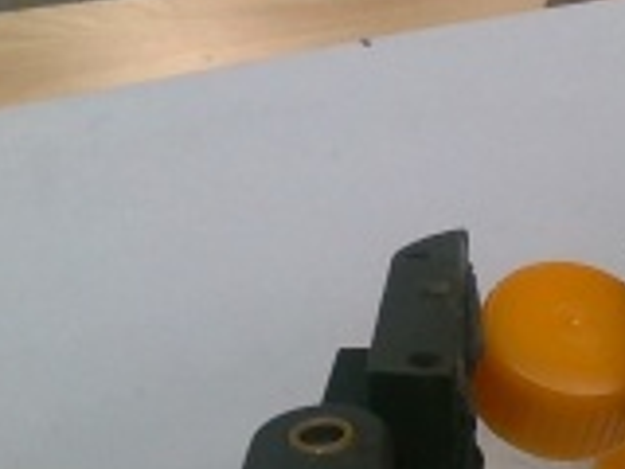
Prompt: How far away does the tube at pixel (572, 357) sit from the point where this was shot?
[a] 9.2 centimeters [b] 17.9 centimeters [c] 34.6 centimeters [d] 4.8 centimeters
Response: [a]

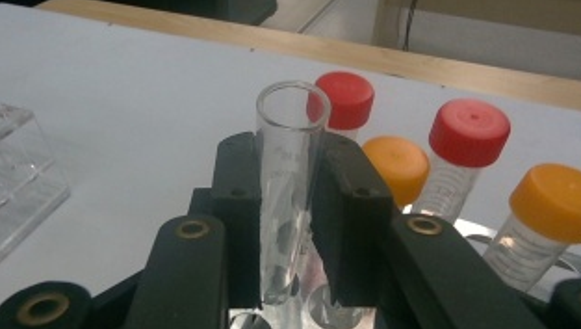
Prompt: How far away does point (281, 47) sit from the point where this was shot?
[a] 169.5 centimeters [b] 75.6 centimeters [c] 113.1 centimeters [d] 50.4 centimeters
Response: [d]

